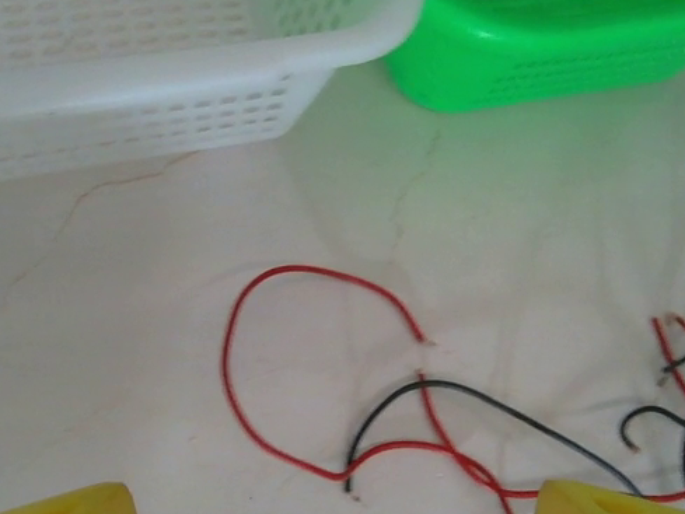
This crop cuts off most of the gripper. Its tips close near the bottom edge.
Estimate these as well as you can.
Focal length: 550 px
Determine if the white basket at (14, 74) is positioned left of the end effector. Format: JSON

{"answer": true}

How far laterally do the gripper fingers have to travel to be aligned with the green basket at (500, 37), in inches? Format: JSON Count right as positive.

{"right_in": 2.5}

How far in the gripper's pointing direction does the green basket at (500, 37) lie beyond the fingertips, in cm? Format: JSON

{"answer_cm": 16.4}

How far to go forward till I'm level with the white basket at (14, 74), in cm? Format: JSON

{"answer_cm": 10.7}

